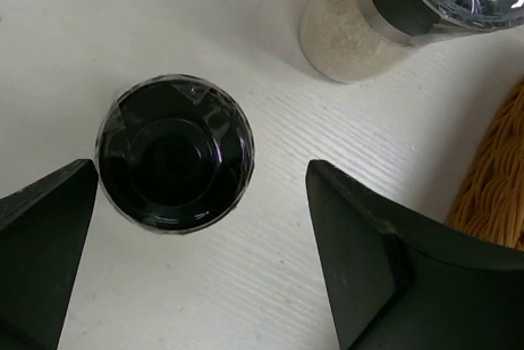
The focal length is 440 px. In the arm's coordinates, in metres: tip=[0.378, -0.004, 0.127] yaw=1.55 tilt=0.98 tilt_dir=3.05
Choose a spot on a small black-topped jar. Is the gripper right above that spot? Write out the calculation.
Small black-topped jar: at (175, 149)
Going straight down, the gripper lands at: (199, 170)
Error right in the image ~ -0.009 m
Error up in the image ~ 0.006 m
Image right, in the arm's axes = (cos(yaw), sin(yaw)) = (cos(1.55), sin(1.55)) = (0.021, 1.000)
Image up, in the arm's axes = (-sin(yaw), cos(yaw)) = (-1.000, 0.021)
Move = error right * image right + error up * image up = -0.009 * (0.021, 1.000) + 0.006 * (-1.000, 0.021) = (-0.006, -0.009) m
Goal = tip + move = (0.378, -0.004) + (-0.006, -0.009) = (0.372, -0.013) m
Length of the move = sqrt((-0.006)**2 + (-0.009)**2) = 0.011 m
Lined up (within 0.02 m)? 0.011 < 0.02, so yes
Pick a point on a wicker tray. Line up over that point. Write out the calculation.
Wicker tray: at (500, 208)
Going straight down, the gripper lands at: (199, 170)
Error right in the image ~ 0.158 m
Error up in the image ~ -0.021 m
Image right, in the arm's axes = (cos(yaw), sin(yaw)) = (cos(1.55), sin(1.55)) = (0.021, 1.000)
Image up, in the arm's axes = (-sin(yaw), cos(yaw)) = (-1.000, 0.021)
Move = error right * image right + error up * image up = 0.158 * (0.021, 1.000) + (-0.021) * (-1.000, 0.021) = (0.024, 0.158) m
Goal = tip + move = (0.378, -0.004) + (0.024, 0.158) = (0.402, 0.154) m
Length of the move = sqrt(0.024**2 + 0.158**2) = 0.160 m
Lined up before the move (within 0.02 m)? 0.160 >= 0.02, so no
